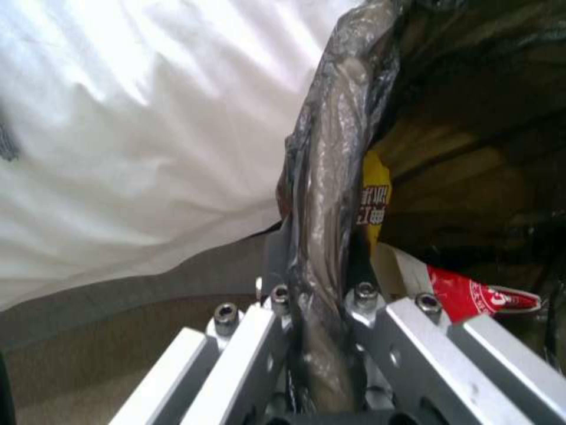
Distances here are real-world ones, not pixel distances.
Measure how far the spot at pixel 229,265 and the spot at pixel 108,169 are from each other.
30.6 cm
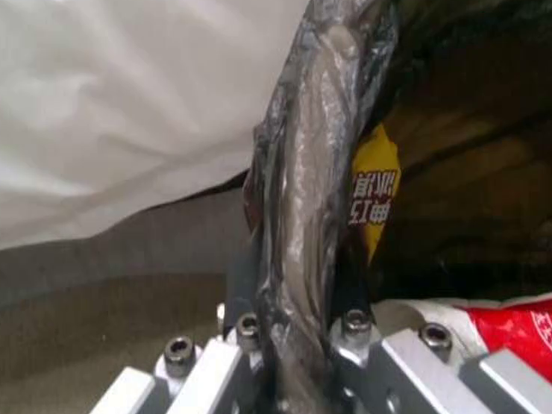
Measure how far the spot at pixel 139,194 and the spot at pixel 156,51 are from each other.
12.5 cm
